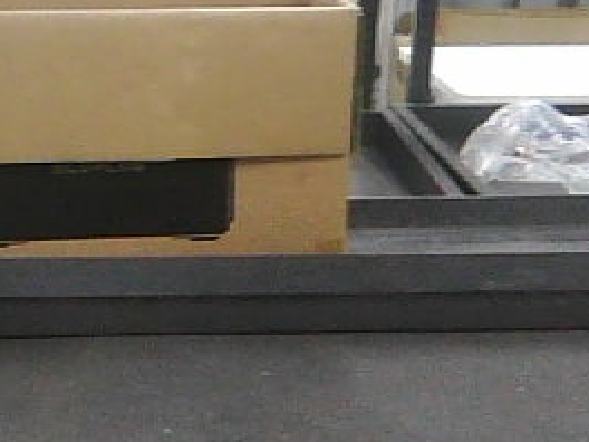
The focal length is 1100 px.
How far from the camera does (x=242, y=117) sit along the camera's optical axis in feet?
3.063

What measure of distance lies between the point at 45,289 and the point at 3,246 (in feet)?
0.181

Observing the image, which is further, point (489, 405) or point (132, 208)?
point (132, 208)

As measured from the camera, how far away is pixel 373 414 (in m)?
0.853

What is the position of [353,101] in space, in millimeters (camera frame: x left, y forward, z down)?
(-50, 954, -102)

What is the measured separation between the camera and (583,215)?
1.251m

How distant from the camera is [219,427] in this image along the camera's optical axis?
0.817 meters

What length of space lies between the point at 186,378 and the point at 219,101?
0.763 ft

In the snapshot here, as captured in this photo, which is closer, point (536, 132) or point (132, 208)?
point (132, 208)

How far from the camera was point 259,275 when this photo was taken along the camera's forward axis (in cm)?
95.1

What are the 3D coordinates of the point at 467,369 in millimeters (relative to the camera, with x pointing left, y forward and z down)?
(-142, 932, 123)

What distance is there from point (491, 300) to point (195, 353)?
0.266m

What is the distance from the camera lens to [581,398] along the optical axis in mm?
895

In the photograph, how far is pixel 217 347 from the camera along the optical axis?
3.101 ft

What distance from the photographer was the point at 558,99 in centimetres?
204.9

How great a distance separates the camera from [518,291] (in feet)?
3.256

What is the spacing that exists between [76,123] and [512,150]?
987mm

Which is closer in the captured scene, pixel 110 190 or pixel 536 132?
pixel 110 190

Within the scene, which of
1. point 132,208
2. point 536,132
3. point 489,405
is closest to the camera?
point 489,405

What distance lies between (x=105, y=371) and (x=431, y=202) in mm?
466

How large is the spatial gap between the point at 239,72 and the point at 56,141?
16.4 cm

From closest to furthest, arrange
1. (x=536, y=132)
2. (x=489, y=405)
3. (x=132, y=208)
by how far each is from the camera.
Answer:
(x=489, y=405) → (x=132, y=208) → (x=536, y=132)

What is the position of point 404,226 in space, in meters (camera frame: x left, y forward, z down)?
(-0.117, 1.206, 0.006)
